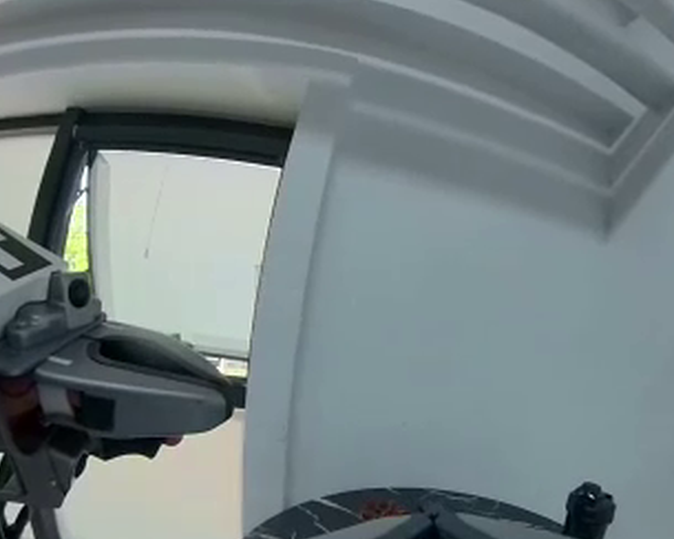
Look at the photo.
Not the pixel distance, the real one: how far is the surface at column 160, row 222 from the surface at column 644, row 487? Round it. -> Roughly 1.89 meters
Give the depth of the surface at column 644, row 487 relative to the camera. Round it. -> Roughly 0.50 meters
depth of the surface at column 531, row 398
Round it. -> Roughly 0.83 meters
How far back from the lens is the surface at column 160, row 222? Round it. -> Roughly 1.37 meters
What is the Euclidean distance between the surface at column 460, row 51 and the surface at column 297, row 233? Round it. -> Roughly 0.76 meters
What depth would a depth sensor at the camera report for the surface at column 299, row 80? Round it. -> Roughly 0.94 meters
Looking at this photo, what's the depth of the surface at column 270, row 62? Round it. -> Roughly 0.92 meters
